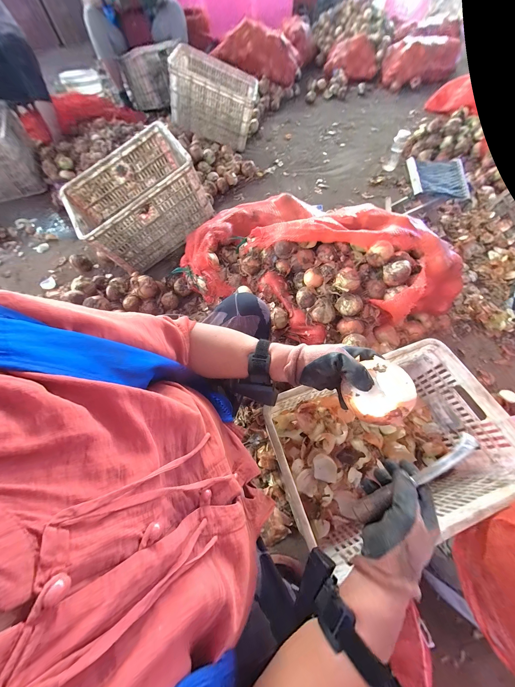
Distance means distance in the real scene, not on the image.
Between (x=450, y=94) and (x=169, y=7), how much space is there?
1.88 meters

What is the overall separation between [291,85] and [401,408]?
2.43 metres

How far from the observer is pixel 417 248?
2.468ft

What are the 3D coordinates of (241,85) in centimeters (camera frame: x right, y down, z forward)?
(-9.5, -157.0, 133.3)

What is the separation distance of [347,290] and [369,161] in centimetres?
127.4

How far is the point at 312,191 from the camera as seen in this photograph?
1.35 metres

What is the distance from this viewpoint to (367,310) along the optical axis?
2.433 feet

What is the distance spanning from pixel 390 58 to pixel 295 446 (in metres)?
2.80

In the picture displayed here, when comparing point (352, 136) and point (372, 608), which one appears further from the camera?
point (352, 136)

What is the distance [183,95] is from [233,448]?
176.2 cm

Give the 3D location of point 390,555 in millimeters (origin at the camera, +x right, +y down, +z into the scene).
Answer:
(149, 238, 246)

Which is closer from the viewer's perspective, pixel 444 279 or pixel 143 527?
pixel 143 527

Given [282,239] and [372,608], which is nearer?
[372,608]

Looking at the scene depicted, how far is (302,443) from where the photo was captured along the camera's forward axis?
628mm

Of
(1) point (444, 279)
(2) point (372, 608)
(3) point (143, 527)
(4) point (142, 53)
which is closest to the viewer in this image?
(3) point (143, 527)

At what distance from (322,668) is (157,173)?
1.48m

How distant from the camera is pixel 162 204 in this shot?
0.87 metres

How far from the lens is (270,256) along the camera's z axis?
2.741 feet

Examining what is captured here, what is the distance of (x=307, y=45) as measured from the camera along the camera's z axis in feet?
5.44

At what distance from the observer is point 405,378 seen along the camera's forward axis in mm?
297

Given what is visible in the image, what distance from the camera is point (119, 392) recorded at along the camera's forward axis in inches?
7.45

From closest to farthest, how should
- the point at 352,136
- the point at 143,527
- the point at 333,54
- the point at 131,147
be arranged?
the point at 143,527, the point at 131,147, the point at 352,136, the point at 333,54

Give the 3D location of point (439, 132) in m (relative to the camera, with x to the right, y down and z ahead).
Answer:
(1.063, -1.230, 1.276)
